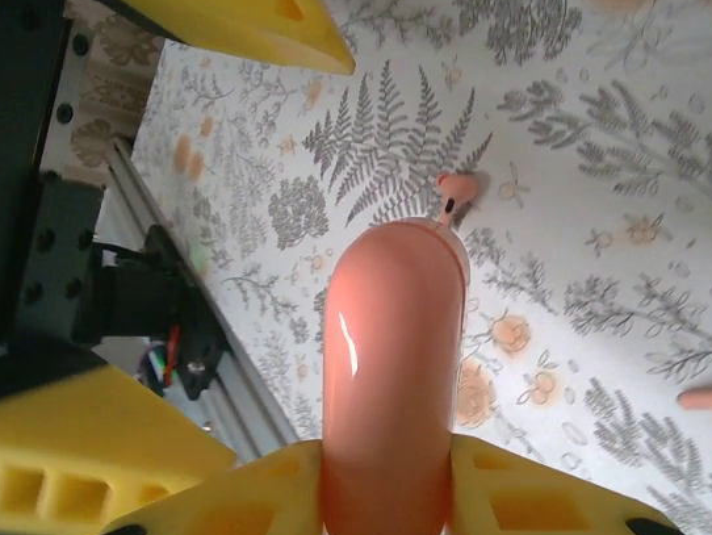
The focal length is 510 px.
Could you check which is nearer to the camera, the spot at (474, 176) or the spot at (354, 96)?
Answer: That would be the spot at (474, 176).
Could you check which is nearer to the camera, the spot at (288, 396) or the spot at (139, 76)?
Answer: That would be the spot at (288, 396).
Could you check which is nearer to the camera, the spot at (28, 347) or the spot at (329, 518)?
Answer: That would be the spot at (329, 518).
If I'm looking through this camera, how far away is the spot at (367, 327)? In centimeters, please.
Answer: I'd estimate 7.5 cm.
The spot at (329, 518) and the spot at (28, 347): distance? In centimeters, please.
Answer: That's roughly 10.7 cm.
